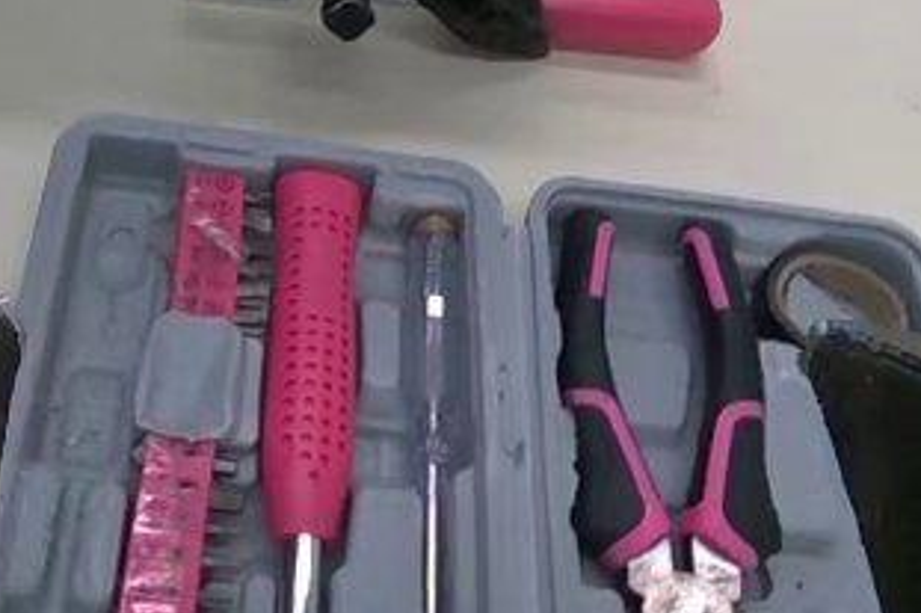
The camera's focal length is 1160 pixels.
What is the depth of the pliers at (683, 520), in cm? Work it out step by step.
Actual span ≈ 4.7 cm
Edge pixels: (579, 533), (774, 510)
Span in pixels = √((774 − 579)² + (533 − 510)²) = 196 px
Depth = focal length × actual span / span in pixels = 1160 × 4.7 / 196 = 27.8 cm
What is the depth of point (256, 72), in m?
0.358
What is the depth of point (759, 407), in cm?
28.7
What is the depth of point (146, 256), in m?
0.304
